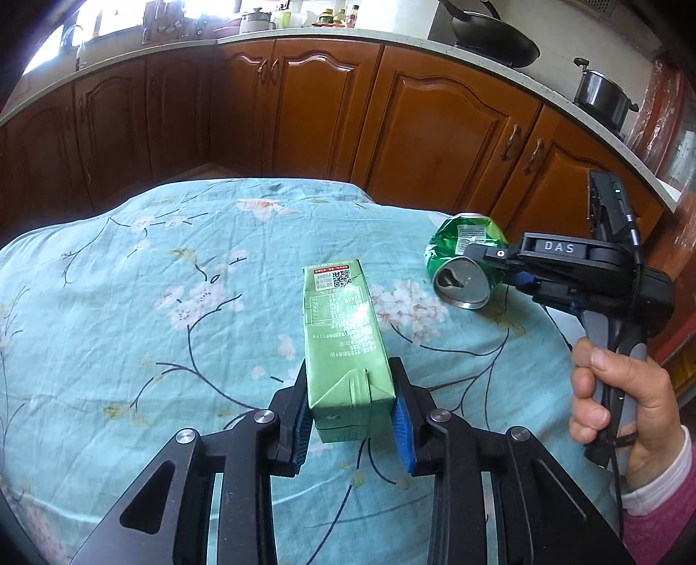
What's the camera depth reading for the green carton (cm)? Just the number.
10.2
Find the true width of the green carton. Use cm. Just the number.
3.2
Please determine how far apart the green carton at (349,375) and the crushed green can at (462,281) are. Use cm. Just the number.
17.1
